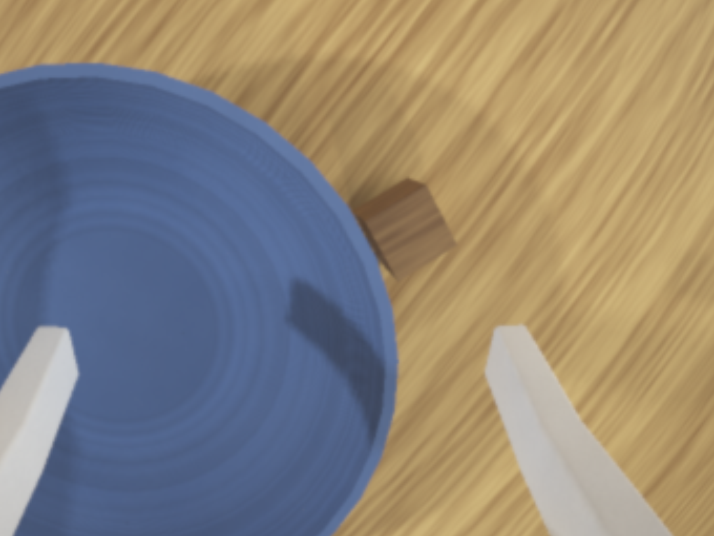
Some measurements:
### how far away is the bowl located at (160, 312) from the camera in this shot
0.178 meters.

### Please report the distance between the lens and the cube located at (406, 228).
0.170 meters.

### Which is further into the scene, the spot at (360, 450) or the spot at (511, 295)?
The spot at (511, 295).

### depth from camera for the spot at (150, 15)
0.162 meters.

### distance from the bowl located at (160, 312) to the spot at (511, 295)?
0.107 meters.

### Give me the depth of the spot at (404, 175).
0.186 meters.

